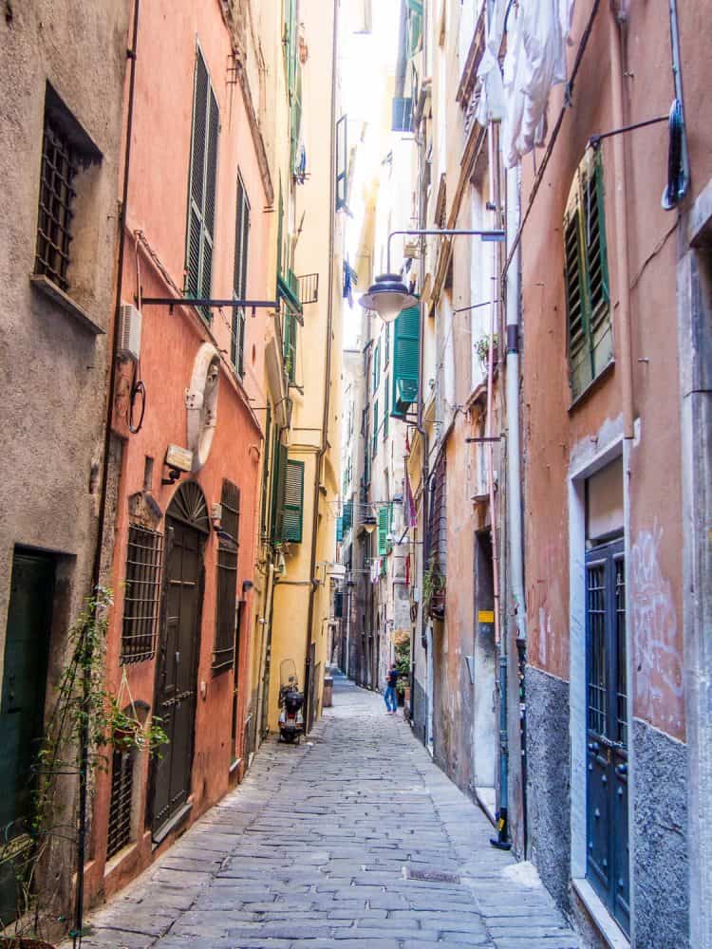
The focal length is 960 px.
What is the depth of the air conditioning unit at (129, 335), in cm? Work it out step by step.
Edge pixels: (131, 304), (128, 360)
Real span ≈ 33.7 cm
Span in pixels = √((131 - 128)² + (360 - 304)²) = 56 px
Depth = focal length × real span / span in pixels = 960 × 33.7 / 56 = 577.7 cm
